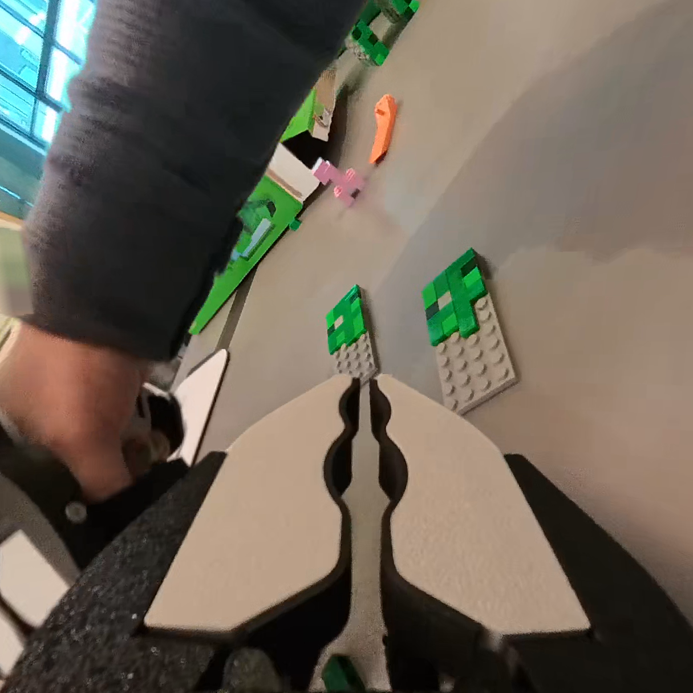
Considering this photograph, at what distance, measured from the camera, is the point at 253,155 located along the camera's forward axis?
0.644ft

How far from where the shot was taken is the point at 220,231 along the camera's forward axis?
0.643ft

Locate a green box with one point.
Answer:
[243, 249]

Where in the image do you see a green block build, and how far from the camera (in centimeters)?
(373,44), 52.0 centimeters

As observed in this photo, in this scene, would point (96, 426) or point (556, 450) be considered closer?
point (556, 450)

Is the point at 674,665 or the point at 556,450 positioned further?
the point at 556,450

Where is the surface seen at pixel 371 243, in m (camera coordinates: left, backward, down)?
(-0.019, -0.335, -0.068)

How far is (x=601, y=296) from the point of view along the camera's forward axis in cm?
15.8

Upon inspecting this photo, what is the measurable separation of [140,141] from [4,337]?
1.094ft

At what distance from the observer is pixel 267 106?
19.2 centimetres

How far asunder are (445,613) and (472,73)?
355mm

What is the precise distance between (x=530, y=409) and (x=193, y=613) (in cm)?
13.0

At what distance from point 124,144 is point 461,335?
0.143m

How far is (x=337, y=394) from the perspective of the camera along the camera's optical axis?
11.5cm

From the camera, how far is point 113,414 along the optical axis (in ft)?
0.590

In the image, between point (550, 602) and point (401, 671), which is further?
point (401, 671)

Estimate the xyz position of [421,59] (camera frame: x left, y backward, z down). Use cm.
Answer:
(-6.6, -43.3, -24.0)

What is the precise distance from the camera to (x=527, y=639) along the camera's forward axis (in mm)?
56

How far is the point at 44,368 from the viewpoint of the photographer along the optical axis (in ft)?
0.577
